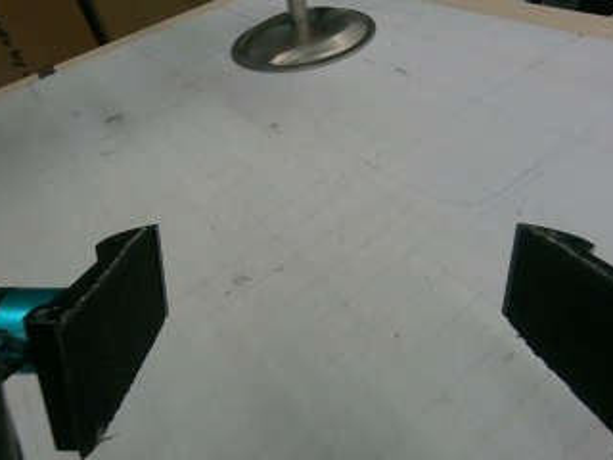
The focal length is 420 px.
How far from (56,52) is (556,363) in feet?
6.383

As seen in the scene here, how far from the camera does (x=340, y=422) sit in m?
0.161

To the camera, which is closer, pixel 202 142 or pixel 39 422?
pixel 39 422

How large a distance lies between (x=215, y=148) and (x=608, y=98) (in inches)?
10.57

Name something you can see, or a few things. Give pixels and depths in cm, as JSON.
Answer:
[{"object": "mat", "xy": [317, 192], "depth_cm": 25.6}]

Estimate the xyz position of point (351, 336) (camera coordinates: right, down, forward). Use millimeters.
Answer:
(20, 47, 186)

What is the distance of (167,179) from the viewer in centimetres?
29.0

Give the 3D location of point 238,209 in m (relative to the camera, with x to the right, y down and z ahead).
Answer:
(-0.042, -0.012, 0.257)

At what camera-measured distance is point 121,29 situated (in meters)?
1.565

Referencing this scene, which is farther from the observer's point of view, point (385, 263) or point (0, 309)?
point (385, 263)

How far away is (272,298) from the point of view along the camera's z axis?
20.6cm

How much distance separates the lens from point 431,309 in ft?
0.622

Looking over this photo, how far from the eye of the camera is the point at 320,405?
6.57 inches

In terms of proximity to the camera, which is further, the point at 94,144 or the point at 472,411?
the point at 94,144

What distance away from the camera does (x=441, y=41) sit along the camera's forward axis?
373mm

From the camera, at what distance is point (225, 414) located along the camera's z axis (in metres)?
0.169

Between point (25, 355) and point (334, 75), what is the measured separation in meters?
0.341

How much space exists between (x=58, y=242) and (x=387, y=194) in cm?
20.9
